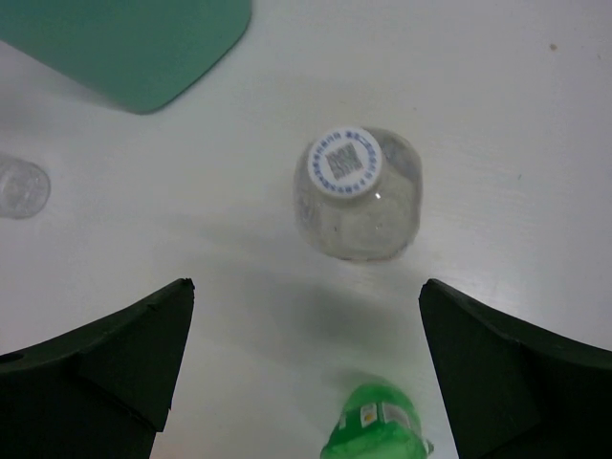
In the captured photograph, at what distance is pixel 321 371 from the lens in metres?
0.324

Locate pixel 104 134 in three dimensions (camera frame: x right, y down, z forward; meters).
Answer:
(-0.223, -0.107, 0.400)

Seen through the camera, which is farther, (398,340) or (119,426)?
(398,340)

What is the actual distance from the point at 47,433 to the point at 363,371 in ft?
0.911

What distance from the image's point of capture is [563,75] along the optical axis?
0.314 meters

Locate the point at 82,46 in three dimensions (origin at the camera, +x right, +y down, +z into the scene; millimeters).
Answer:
(-171, -140, 277)

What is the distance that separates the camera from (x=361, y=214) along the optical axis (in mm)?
165

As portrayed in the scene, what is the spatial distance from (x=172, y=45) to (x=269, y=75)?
9.2 centimetres

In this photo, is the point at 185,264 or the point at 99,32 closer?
the point at 99,32

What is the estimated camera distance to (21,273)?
39.9 cm

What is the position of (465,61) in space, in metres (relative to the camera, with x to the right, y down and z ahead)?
(0.135, -0.154, 0.332)

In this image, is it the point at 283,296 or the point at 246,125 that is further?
the point at 246,125

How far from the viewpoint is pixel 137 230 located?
1.237 ft

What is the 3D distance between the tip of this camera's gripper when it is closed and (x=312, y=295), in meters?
0.188

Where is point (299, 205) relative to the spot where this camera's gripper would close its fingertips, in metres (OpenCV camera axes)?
(-0.004, -0.036, 0.038)

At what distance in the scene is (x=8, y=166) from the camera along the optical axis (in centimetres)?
40.2

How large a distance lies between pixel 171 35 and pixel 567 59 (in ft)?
1.096

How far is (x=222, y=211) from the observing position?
36.1 cm

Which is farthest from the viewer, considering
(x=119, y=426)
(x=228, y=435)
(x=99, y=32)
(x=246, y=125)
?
(x=246, y=125)

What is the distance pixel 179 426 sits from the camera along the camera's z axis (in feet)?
1.127

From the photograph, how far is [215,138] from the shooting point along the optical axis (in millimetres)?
372

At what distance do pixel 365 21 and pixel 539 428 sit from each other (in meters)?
0.372

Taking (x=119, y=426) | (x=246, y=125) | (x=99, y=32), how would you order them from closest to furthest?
1. (x=119, y=426)
2. (x=99, y=32)
3. (x=246, y=125)

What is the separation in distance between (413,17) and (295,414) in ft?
1.229

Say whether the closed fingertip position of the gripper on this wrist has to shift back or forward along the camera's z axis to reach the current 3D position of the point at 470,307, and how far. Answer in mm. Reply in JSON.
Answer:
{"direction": "back", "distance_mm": 39}

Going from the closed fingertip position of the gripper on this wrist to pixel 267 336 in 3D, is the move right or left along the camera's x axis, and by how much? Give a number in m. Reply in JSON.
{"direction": "left", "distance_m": 0.038}

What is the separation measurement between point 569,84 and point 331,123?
0.666ft
